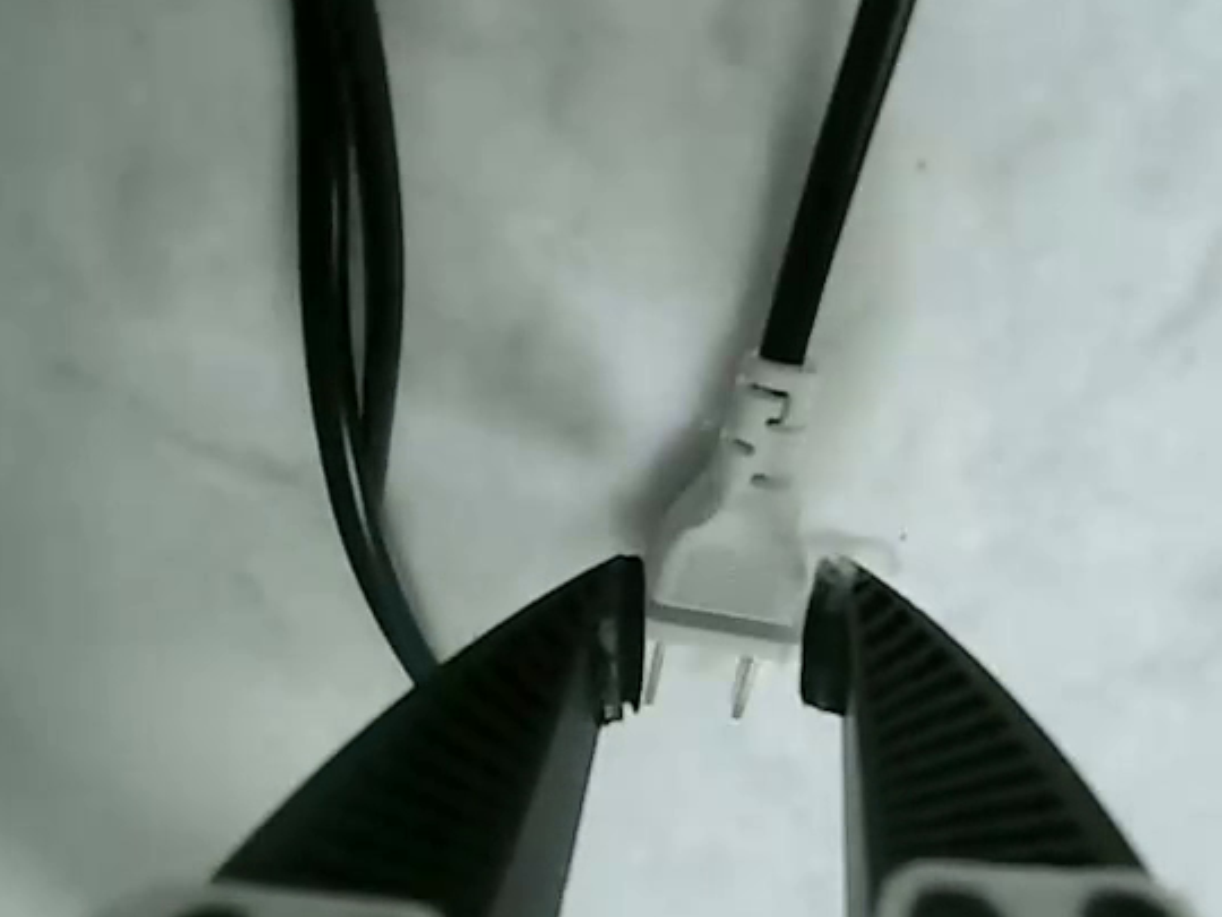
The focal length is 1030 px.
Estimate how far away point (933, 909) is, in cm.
7.5
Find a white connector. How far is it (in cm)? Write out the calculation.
Location: (732, 571)
Opposite edges: (660, 534), (800, 537)
Apparent span = sqrt((800 - 660)^2 + (537 - 534)^2) = 140 px
Real span: about 1.8 cm
Distance from the camera = focal length * real span / apparent span = 1030 * 1.8 / 140 = 13.2 cm
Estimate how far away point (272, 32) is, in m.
0.11
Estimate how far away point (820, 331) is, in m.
0.12
